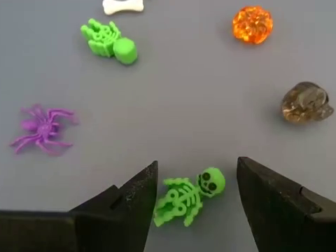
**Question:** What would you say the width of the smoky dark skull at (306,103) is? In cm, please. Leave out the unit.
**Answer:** 2.2

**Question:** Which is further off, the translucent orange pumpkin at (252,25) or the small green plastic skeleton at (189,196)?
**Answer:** translucent orange pumpkin

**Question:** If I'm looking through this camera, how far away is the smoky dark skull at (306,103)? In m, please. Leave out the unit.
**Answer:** 0.105

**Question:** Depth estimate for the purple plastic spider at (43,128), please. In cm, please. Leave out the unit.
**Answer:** 10.4

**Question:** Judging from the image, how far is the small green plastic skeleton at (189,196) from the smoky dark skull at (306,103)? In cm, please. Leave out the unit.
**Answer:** 6.9

